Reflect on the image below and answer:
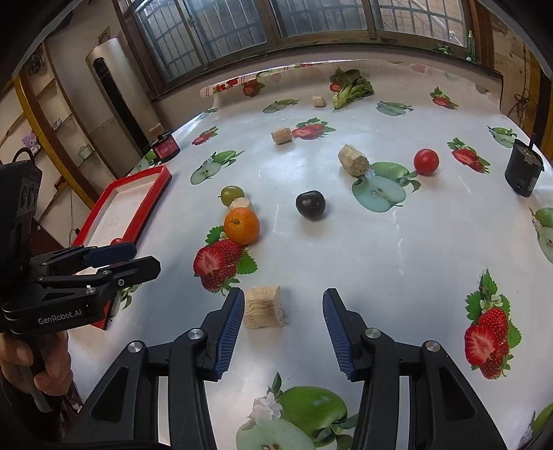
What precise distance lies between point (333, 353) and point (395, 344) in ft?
0.248

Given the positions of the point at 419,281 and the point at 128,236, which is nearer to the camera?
the point at 419,281

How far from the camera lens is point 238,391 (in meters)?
0.129

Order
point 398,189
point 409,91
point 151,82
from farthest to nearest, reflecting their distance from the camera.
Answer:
1. point 151,82
2. point 409,91
3. point 398,189

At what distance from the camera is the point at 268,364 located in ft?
0.456

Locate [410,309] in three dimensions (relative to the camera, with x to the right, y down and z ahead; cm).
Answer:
(9.8, 5.4, 13.5)

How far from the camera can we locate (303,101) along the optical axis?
43.2 cm

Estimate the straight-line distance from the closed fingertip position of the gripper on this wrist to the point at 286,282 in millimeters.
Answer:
48

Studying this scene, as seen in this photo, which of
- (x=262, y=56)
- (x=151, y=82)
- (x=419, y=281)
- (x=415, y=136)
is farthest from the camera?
(x=151, y=82)

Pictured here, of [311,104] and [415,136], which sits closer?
[415,136]

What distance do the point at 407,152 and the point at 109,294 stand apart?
1.152ft

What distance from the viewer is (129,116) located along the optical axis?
128.8cm

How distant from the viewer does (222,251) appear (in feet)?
0.704

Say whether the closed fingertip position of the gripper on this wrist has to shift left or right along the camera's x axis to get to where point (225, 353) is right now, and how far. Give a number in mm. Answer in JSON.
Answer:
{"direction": "left", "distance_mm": 24}

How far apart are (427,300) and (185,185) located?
36.1 centimetres

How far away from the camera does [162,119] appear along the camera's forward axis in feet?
5.624

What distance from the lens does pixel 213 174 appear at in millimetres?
315

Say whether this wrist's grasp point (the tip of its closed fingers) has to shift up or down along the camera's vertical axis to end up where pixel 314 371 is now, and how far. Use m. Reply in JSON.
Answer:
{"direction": "down", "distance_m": 0.057}

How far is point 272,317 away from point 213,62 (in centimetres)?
188.1

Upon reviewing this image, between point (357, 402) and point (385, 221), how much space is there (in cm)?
15.8

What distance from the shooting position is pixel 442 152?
0.737 feet

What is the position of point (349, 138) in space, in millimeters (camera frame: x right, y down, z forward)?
(102, -151, 285)

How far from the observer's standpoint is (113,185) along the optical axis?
14.65 inches

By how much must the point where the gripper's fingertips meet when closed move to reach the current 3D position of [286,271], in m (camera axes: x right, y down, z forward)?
(0.002, -0.008, 0.054)

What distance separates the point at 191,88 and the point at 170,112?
0.437 m

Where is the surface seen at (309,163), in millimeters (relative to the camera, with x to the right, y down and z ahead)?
(37, -99, 267)

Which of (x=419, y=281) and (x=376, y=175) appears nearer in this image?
(x=419, y=281)
